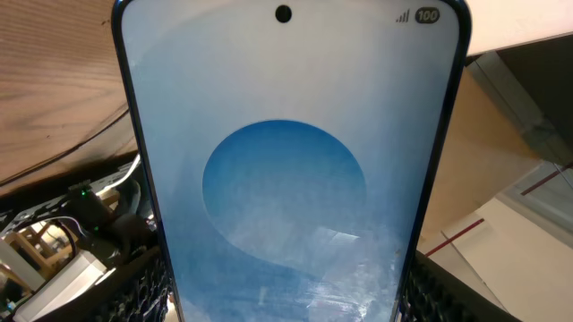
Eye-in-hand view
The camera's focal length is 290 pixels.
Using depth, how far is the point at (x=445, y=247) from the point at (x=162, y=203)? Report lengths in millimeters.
Just about 3521 millimeters.
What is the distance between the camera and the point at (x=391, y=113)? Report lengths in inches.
The point at (x=391, y=113) sits about 2.7 inches away.
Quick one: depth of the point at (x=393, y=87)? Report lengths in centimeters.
I'd say 6.6 centimeters.
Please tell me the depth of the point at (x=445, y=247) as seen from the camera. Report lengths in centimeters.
The depth is 304.0 centimeters.
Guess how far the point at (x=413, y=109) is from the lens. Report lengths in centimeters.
Looks like 6.7 centimeters.
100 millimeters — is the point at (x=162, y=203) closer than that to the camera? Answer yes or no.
Yes.
